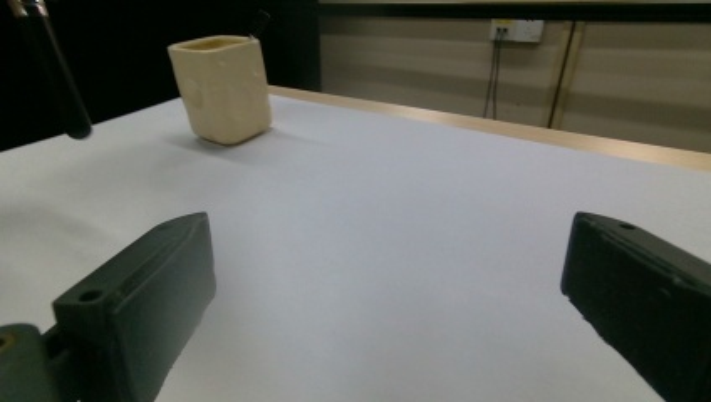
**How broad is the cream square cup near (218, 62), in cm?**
Something like 9.8 centimeters.

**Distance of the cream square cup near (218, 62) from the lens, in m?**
0.378 meters from the camera.

